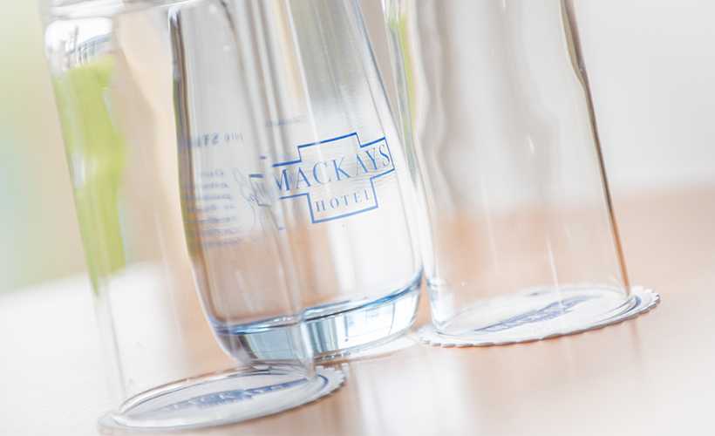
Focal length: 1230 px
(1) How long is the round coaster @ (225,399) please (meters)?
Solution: About 0.089 meters.
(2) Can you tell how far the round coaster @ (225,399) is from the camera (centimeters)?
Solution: About 43.6 centimeters.
